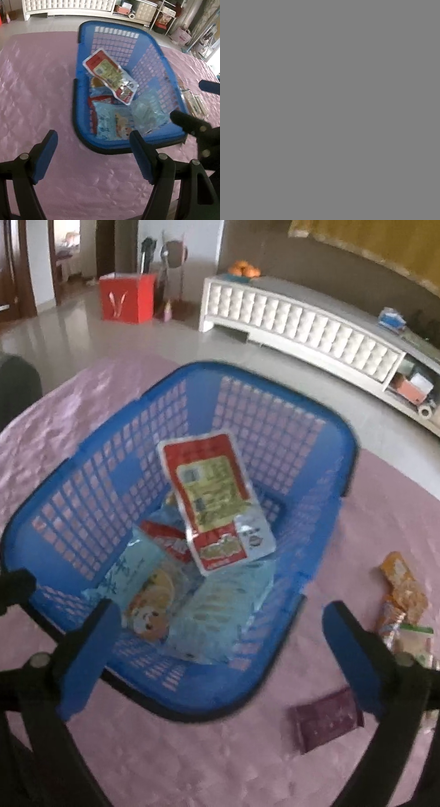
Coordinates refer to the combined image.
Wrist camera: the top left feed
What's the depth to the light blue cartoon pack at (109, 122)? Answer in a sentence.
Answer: The depth of the light blue cartoon pack at (109, 122) is 220 mm.
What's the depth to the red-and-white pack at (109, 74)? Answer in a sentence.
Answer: The depth of the red-and-white pack at (109, 74) is 280 mm.
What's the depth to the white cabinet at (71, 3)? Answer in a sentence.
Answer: The depth of the white cabinet at (71, 3) is 1122 mm.
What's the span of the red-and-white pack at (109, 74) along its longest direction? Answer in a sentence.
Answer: The true length of the red-and-white pack at (109, 74), not its pixel size, is 141 mm.
